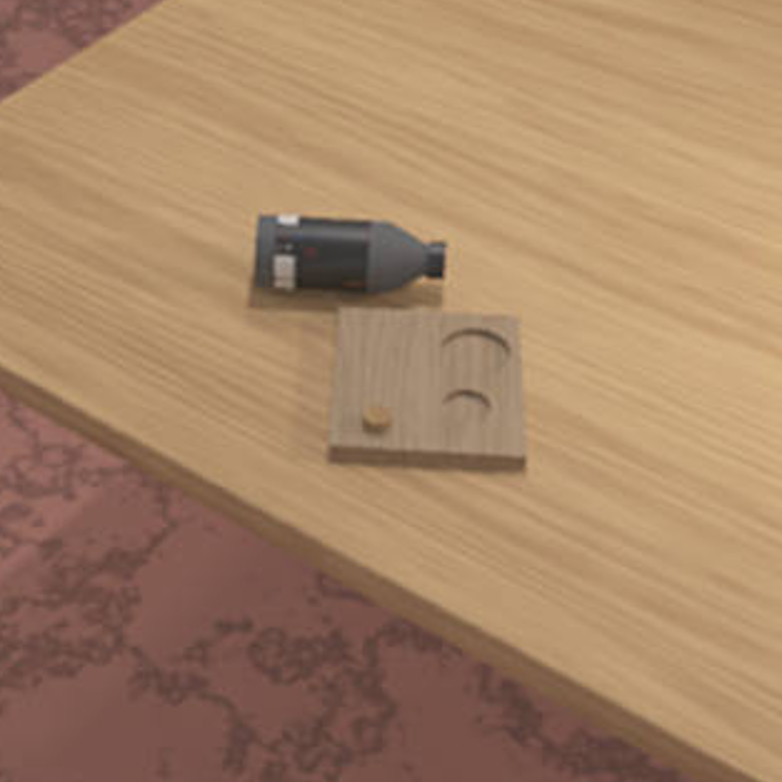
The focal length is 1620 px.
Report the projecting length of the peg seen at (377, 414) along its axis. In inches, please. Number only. 0.4
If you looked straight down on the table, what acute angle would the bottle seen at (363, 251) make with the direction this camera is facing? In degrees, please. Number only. 89
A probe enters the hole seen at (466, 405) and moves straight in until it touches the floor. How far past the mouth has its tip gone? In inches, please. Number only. 0.2
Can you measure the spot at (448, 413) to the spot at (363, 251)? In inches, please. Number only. 6.1
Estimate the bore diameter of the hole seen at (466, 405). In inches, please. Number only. 1.3
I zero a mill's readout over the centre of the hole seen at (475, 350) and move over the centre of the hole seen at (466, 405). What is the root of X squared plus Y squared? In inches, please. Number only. 2.4
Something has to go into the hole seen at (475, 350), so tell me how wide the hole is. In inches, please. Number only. 2.0
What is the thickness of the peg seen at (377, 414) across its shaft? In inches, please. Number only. 0.8
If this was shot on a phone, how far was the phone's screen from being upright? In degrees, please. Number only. 42
